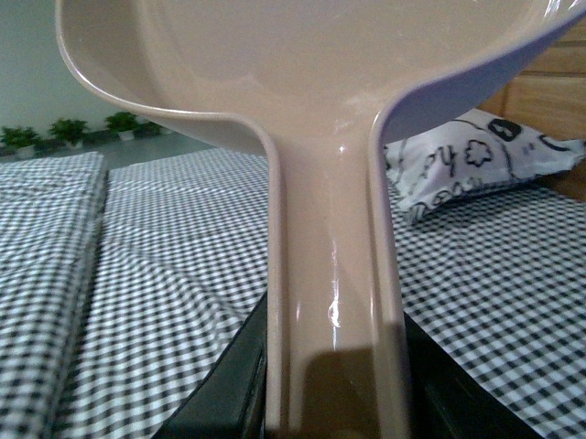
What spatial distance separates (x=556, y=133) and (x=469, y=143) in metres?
0.231

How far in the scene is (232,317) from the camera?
1.812 ft

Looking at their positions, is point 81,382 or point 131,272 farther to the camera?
point 131,272

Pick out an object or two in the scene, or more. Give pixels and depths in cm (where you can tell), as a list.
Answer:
- bed cover (138, 275): 68.8 cm
- headboard (545, 92)
- pale pinkish dustpan (330, 137)
- pillow (467, 170): 75.6 cm

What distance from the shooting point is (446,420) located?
2.51 inches

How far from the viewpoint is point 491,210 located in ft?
2.722

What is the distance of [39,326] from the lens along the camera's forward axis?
49.5cm

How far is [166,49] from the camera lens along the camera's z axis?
0.633 ft

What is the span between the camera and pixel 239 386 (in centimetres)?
6.5

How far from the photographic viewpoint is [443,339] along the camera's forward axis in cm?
49.6

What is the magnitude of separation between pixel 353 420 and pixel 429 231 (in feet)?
2.446

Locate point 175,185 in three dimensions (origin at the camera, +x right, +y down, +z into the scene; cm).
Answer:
(-33.7, -11.3, 105.1)

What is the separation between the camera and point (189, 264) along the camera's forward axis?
0.708 m

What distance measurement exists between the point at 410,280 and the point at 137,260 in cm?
52.6

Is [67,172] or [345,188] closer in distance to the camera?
[345,188]

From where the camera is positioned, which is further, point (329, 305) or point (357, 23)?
point (357, 23)

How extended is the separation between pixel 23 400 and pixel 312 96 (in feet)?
1.531

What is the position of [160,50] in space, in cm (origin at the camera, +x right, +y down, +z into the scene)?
(-7.0, -9.2, 19.3)
